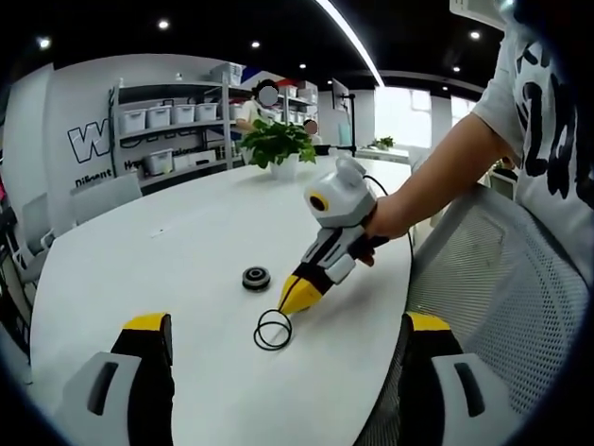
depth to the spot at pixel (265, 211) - 57.3 centimeters
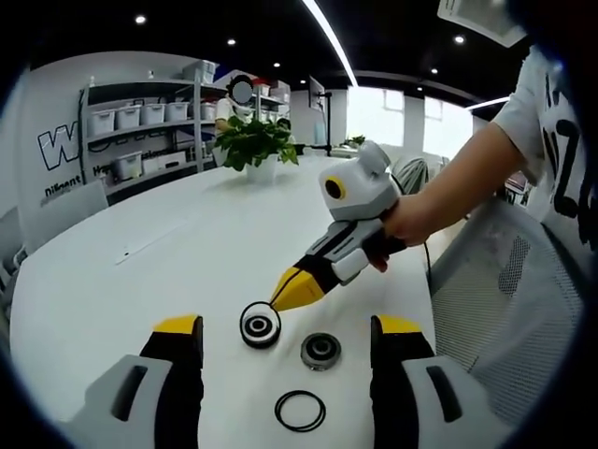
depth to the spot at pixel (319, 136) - 198.9 centimeters
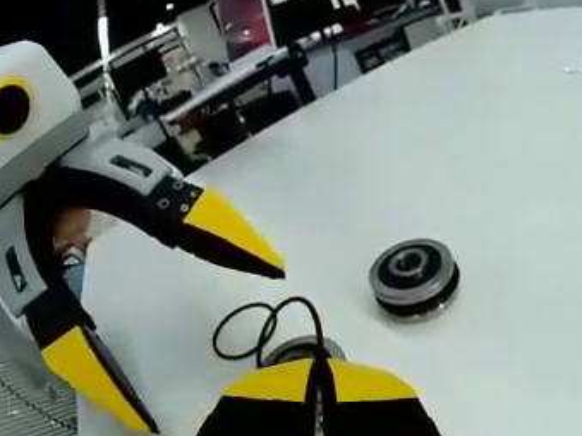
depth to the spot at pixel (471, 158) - 25.6 centimeters
